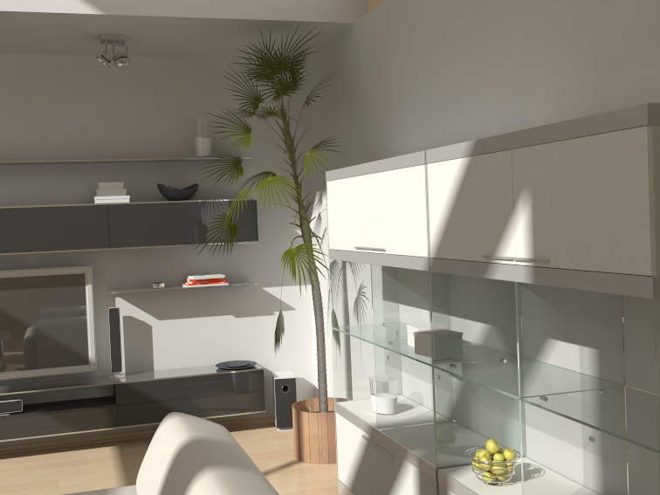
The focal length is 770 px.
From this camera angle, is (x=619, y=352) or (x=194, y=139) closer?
(x=619, y=352)

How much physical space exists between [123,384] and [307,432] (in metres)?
1.32

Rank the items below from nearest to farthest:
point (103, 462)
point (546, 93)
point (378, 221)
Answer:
point (546, 93)
point (378, 221)
point (103, 462)

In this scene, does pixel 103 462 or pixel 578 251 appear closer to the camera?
pixel 578 251

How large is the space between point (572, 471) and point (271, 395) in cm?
347

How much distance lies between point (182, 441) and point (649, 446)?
4.31 feet

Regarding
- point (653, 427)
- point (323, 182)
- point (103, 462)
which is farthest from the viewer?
point (323, 182)

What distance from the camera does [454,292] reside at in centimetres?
309

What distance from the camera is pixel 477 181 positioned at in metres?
2.68

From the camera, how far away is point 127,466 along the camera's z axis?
481 centimetres

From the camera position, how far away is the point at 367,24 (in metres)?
4.57

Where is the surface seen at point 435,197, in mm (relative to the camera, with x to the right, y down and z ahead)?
(402, -191, 2987)

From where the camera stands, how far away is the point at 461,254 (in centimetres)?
282

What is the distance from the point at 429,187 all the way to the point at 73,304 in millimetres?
3131

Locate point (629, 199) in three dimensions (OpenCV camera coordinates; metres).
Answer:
(0.75, -0.12, 1.98)

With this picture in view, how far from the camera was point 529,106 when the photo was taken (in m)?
3.06

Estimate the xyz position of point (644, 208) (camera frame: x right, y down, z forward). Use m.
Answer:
(0.77, -0.10, 1.93)

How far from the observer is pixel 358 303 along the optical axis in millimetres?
4267

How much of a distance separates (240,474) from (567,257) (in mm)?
1099

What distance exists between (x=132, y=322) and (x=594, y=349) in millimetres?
3658

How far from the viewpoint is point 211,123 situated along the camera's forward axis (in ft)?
18.4

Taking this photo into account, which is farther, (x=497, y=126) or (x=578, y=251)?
(x=497, y=126)

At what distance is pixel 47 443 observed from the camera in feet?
17.3
